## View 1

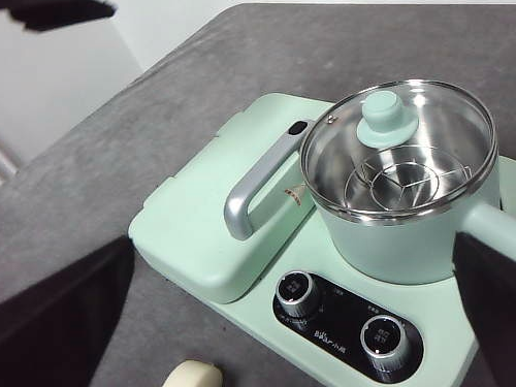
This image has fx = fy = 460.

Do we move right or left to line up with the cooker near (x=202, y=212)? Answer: left
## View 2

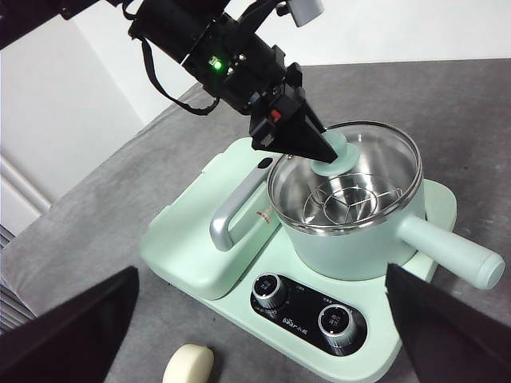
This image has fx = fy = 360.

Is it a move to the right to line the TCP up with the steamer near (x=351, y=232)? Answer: yes
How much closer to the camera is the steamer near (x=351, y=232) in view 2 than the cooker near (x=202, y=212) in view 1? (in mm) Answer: 153 mm
